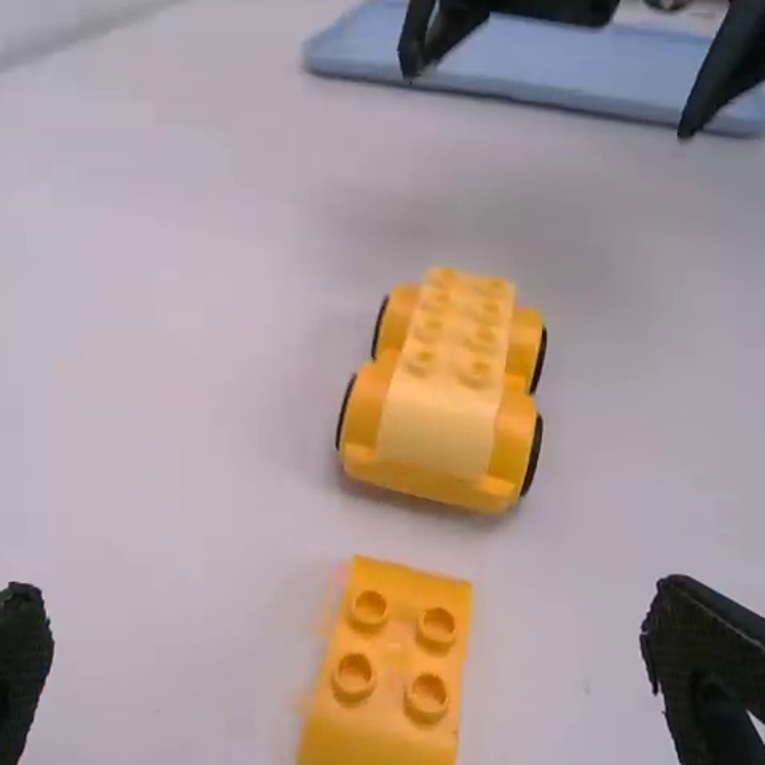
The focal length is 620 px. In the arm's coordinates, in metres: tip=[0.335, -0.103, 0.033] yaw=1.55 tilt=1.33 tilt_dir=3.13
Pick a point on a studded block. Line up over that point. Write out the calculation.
Studded block: at (389, 671)
Spot straight below the gripper: (352, 742)
Offset right in the image: about 0.009 m
Offset up in the image: about 0.015 m
Image right, in the arm's axes = (cos(yaw), sin(yaw)) = (cos(1.55), sin(1.55)) = (0.021, 1.000)
Image up, in the arm's axes = (-sin(yaw), cos(yaw)) = (-1.000, 0.021)
Move = offset right * image right + offset up * image up = 0.009 * (0.021, 1.000) + 0.015 * (-1.000, 0.021) = (-0.015, 0.009) m
Goal = tip + move = (0.335, -0.103) + (-0.015, 0.009) = (0.320, -0.094) m
Length of the move = sqrt((-0.015)^2 + 0.009^2) = 0.017 m
Already lined up (within 0.02 m)? 0.017 < 0.02, so yes
